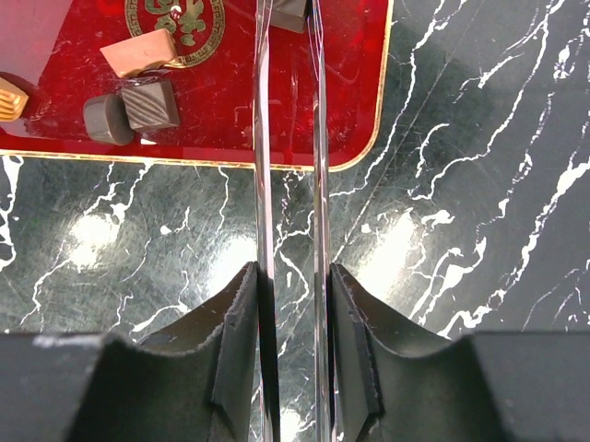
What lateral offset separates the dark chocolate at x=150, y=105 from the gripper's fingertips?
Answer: 8.0 cm to the left, more or less.
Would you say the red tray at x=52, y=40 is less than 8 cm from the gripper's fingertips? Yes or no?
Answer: no
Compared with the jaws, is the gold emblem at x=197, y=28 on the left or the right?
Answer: Left, as far as I can tell.
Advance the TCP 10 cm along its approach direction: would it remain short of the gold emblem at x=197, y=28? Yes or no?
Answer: yes
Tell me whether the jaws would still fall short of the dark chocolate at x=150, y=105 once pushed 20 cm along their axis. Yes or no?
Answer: no
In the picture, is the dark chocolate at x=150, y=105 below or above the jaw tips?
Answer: The dark chocolate at x=150, y=105 appears above the jaw tips in the picture.
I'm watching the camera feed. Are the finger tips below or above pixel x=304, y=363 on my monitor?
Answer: The finger tips appear above pixel x=304, y=363 in the picture.
